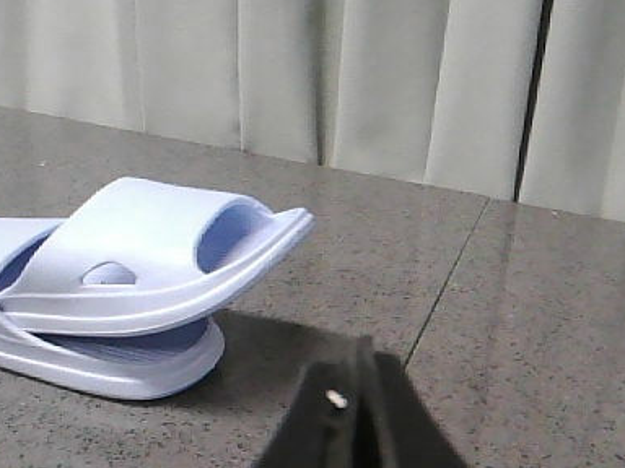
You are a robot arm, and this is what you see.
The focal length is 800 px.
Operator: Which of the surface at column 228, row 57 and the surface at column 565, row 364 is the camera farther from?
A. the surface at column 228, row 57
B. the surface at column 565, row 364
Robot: A
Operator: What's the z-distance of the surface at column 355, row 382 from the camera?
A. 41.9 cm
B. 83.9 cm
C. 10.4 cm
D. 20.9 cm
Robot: C
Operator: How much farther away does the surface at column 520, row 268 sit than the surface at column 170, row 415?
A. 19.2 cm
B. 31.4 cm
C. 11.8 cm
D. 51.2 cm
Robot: A
